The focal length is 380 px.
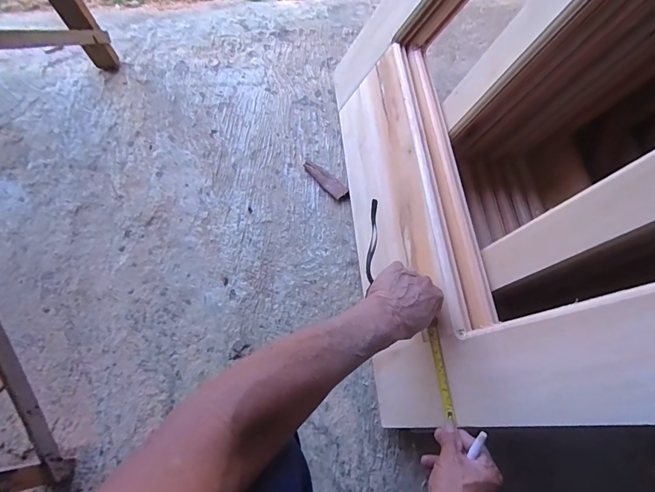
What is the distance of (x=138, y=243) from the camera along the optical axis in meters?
0.783

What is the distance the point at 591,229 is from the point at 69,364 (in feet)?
2.718

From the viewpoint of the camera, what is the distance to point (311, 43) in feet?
3.255

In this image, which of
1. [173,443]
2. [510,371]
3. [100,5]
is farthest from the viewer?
[100,5]

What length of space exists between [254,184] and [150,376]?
41.8 cm

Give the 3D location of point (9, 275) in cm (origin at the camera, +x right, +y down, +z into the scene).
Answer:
(-59.5, 5.5, 75.9)

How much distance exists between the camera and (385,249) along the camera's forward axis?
26.70 inches

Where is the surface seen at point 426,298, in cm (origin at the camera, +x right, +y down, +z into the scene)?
(12.6, 6.6, 47.2)

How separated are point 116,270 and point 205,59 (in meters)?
0.563

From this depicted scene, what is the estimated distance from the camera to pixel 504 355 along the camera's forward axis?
45.0cm

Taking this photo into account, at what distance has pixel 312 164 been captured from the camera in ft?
2.768

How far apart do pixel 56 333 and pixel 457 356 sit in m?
0.688

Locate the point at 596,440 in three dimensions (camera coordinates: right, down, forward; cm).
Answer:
(44.9, 32.4, 60.9)

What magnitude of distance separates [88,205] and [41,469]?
47.7 cm

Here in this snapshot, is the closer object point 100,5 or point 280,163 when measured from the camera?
point 280,163

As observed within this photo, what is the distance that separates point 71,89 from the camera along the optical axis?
3.096 feet

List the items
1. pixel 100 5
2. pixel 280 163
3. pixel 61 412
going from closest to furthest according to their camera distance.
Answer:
pixel 61 412 → pixel 280 163 → pixel 100 5

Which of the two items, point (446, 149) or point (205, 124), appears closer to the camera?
point (446, 149)

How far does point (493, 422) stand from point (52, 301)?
2.539 feet

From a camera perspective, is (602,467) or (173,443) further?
(602,467)

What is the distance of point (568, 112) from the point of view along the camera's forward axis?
66.1 cm

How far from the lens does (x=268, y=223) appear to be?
2.621 ft

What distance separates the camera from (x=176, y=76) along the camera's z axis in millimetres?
948
